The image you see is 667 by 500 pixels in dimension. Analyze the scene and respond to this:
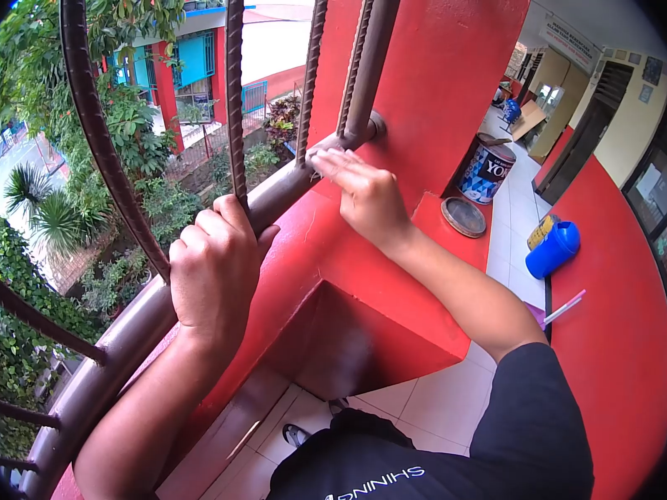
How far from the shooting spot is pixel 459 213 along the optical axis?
45.6 cm

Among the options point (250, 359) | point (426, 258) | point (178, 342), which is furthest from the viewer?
point (426, 258)

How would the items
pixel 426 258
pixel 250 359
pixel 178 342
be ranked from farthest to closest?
pixel 426 258 → pixel 250 359 → pixel 178 342

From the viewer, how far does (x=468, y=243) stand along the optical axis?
1.377 ft

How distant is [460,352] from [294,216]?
1.014 ft

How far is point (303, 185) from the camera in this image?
0.30 meters

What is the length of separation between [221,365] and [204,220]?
131 millimetres

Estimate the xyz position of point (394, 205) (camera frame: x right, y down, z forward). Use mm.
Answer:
(70, -50, 286)

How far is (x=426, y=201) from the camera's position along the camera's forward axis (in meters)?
0.47

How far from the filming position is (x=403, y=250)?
0.988ft

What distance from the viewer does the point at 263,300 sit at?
295 mm

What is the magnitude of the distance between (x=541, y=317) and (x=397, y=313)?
2528 millimetres

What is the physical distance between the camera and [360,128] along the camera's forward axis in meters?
0.38

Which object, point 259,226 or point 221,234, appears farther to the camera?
point 259,226

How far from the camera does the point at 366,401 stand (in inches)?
51.76

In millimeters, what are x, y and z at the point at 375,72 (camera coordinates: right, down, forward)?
(62, -253, 299)

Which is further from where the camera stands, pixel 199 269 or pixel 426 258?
pixel 426 258

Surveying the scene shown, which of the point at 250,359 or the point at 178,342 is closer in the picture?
the point at 178,342

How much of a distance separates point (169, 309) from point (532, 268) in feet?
9.57

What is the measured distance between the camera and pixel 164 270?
172 mm

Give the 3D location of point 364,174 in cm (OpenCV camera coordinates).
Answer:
(3.5, -8.4, 27.9)

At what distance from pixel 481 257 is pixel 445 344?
188mm

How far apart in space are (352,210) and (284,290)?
0.13 metres
